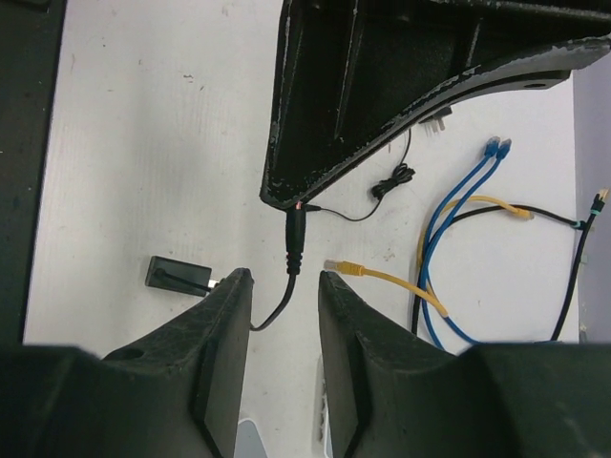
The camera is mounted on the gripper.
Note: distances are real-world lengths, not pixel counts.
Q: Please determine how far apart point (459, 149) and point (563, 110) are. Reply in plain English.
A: Point (563, 110) lies at a distance from point (459, 149) of about 23.9 cm.
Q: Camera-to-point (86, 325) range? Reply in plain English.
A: Measured from the camera, point (86, 325) is 33.6 cm away.
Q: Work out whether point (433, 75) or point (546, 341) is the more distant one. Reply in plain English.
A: Between point (433, 75) and point (546, 341), the greater distance from the camera belongs to point (546, 341).
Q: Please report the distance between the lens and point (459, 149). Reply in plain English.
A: Measured from the camera, point (459, 149) is 54.2 cm away.
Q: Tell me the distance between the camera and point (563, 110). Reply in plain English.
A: Point (563, 110) has a depth from the camera of 64.7 cm.
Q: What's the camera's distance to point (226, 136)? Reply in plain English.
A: Point (226, 136) appears at a camera distance of 40.4 cm.
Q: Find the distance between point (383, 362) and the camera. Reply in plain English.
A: The depth of point (383, 362) is 6.9 cm.
